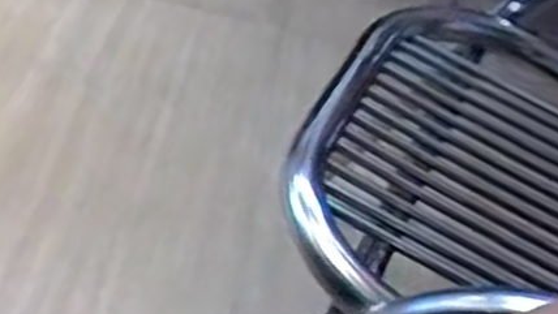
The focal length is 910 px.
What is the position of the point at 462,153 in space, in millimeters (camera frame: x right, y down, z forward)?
(164, -4, 860)

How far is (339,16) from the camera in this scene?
190.3 cm

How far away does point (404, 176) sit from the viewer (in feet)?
2.64

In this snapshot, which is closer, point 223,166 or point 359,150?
point 359,150

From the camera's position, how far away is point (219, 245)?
1.22 m

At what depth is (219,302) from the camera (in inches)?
46.35

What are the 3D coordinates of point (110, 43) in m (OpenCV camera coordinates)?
(-0.283, -0.190, 1.499)

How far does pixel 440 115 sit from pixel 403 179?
0.11 meters

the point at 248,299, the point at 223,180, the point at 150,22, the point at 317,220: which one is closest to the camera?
the point at 317,220

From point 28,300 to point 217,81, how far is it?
56.8 cm

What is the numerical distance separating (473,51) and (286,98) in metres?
0.66

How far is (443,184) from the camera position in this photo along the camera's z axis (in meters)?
0.82

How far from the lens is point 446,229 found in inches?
30.79

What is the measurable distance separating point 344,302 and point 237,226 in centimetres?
55.9

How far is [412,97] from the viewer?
886 millimetres

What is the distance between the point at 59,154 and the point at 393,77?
2.069 ft

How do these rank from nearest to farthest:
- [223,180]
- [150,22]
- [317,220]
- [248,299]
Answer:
[317,220]
[248,299]
[223,180]
[150,22]

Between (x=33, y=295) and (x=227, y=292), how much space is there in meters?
0.26

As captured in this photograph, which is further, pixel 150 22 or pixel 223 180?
pixel 150 22

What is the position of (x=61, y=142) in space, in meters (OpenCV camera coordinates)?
(-0.331, -0.021, 1.361)

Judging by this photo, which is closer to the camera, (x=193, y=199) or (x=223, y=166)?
(x=193, y=199)

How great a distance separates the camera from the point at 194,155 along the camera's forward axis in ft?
4.54

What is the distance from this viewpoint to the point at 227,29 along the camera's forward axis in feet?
5.31
